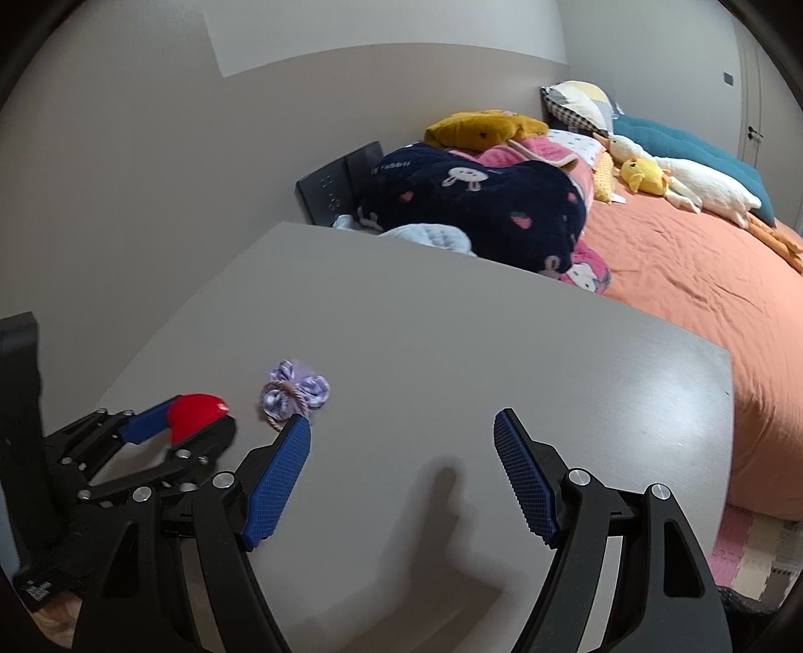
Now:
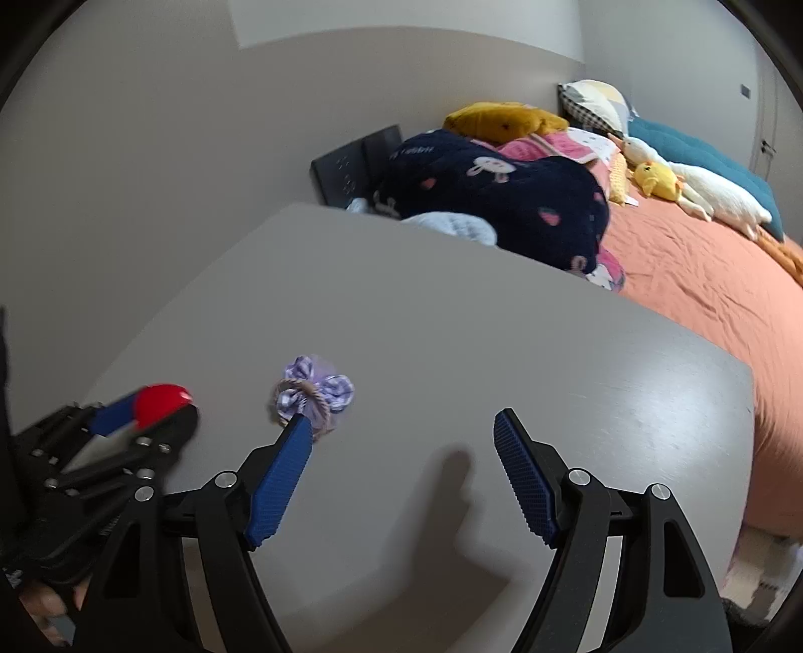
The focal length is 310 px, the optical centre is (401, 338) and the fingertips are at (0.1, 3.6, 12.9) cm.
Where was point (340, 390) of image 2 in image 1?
[317, 389]
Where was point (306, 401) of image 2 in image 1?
[288, 399]
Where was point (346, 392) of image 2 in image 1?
[322, 390]
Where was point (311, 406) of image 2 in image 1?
[293, 403]
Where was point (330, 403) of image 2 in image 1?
[308, 400]
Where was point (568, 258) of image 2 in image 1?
[542, 259]
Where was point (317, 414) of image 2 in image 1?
[298, 411]
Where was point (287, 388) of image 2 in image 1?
[272, 388]
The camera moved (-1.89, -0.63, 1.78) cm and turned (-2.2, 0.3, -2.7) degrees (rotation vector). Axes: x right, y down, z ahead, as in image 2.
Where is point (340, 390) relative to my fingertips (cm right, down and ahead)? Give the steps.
In image 1: (317, 389)
Lens distortion: too large to triangulate
Depth by eye ≈ 15.4 cm
Right of the camera = (x - centre x) · depth / focal length = (340 - 401) · 15.4 / 310 = -3.0 cm
Down from the camera = (y - centre y) · depth / focal length = (390 - 338) · 15.4 / 310 = 2.6 cm
From the fingertips = (right, down, depth) - fingertips = (-3.0, 2.6, 15.4) - (0.1, 3.6, 12.9) = (-3.1, -1.0, 2.5) cm
Between the fingers? no
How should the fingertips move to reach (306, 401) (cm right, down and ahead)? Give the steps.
In image 1: (288, 399)
Lens distortion: too large to triangulate
Depth by eye ≈ 14.7 cm
Right of the camera ≈ -4.7 cm
Down from the camera ≈ 3.1 cm
From the fingertips = (right, down, depth) - fingertips = (-4.7, 3.1, 14.7) - (0.1, 3.6, 12.9) = (-4.8, -0.5, 1.8) cm
Between the fingers? no
